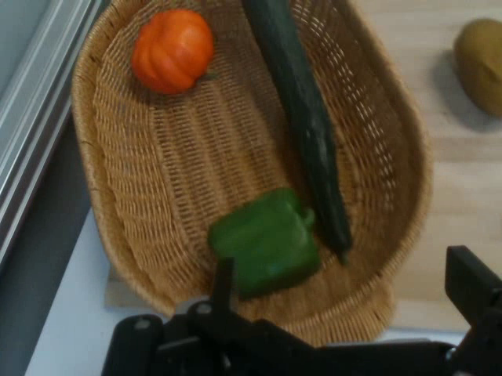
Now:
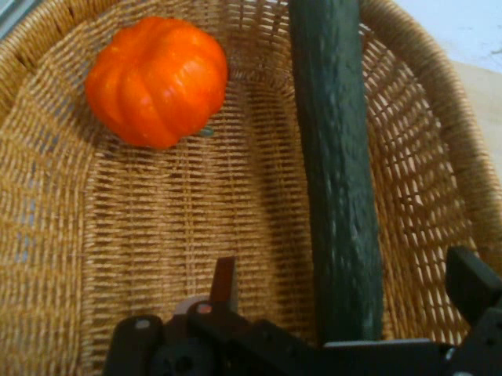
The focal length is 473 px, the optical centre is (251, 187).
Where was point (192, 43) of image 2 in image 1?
[184, 18]
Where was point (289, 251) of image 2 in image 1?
[278, 130]
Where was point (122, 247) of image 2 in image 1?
[180, 156]
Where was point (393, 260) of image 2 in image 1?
[345, 116]
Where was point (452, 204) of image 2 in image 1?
[364, 65]
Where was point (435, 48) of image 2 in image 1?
out of view
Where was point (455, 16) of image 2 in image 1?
out of view
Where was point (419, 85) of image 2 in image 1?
[329, 1]
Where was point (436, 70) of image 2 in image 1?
out of view
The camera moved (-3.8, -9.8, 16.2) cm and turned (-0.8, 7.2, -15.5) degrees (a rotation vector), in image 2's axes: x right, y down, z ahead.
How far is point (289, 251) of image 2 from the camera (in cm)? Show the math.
Same point in image 1: (278, 130)
Lens distortion: small
With the camera's turn undone = (278, 130) rotated by (0.8, -7.2, 15.5) degrees = (234, 125)
Shift in y = 125 − 251 = -126 px
Pixels from centre = 125 − 187 = -62 px
Depth = (focal length × move down − pixels from centre × move ahead) / shift = (473 × (-9.8) − (-62) × 16.2) / (-126) = (-4635.4 − (-1004.4)) / (-126) = -3631 / (-126) = 28.8 cm
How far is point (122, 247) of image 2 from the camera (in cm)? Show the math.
Same point in image 1: (180, 156)
Lens distortion: small
With the camera's turn undone = (180, 156) rotated by (0.8, -7.2, 15.5) degrees = (131, 122)
Shift in y = 122 − 247 = -125 px
Pixels from centre = 122 − 187 = -65 px
Depth = (focal length × move down − pixels from centre × move ahead) / shift = (473 × (-9.8) − (-65) × 16.2) / (-125) = (-4635.4 − (-1053)) / (-125) = -3582.4 / (-125) = 28.7 cm
